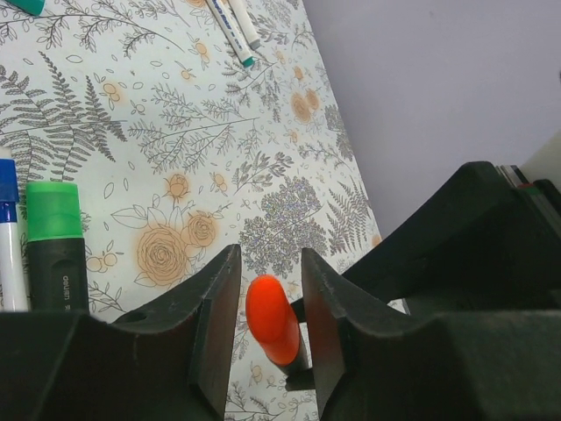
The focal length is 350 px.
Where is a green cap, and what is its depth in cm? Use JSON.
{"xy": [53, 203], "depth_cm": 18.6}
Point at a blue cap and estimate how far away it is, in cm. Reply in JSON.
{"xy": [12, 193], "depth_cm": 17.5}
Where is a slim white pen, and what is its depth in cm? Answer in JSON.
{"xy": [12, 280], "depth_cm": 17.1}
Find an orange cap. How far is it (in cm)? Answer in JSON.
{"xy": [272, 317], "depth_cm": 11.9}
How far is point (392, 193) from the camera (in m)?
0.557
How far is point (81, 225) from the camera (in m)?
0.199
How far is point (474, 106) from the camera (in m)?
0.469
